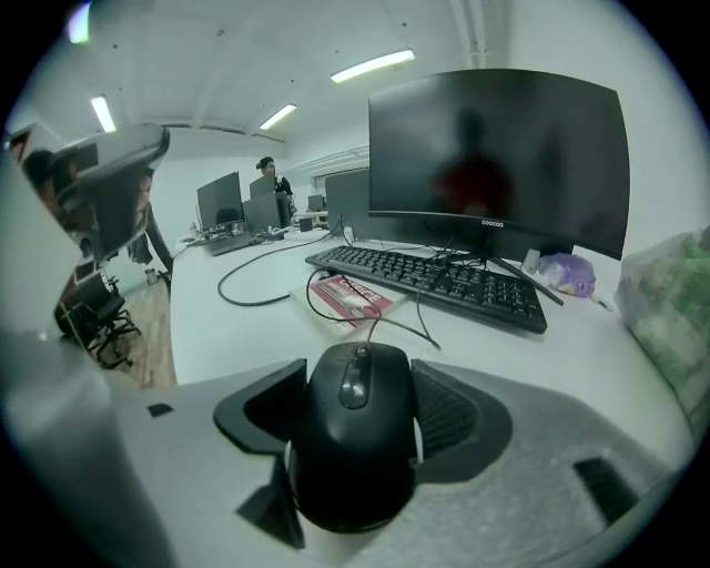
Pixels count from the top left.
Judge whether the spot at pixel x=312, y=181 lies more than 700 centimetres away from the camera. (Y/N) N
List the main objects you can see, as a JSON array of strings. ["computer mouse", "keyboard", "curved monitor", "other monitors", "cables", "red and white printed card", "purple item", "plastic bag", "desk", "office chair", "person", "ceiling lights"]
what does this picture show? A fisheye wrist-camera view of a white office desk, with a black mouse at the gripper, a keyboard and a curved monitor behind it, and a person in the background.
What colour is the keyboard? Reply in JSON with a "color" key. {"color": "black"}
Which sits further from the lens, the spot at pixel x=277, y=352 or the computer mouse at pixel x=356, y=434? The spot at pixel x=277, y=352
